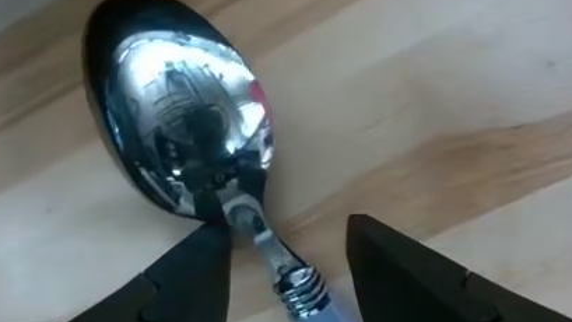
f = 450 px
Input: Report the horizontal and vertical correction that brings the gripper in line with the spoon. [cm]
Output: left by 2.4, up by 3.7
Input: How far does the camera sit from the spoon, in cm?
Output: 8.2
